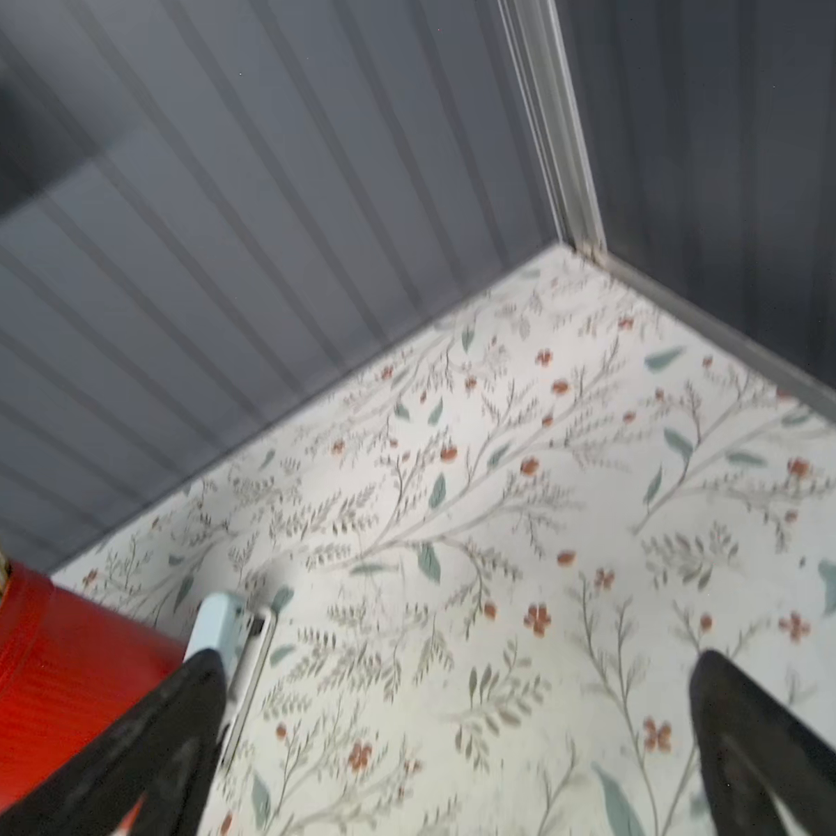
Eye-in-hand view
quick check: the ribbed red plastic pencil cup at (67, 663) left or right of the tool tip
left
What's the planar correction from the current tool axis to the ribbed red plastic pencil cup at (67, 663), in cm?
left 21.8 centimetres and down 15.1 centimetres
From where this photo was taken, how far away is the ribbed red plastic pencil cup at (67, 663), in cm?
approx. 26.2 centimetres
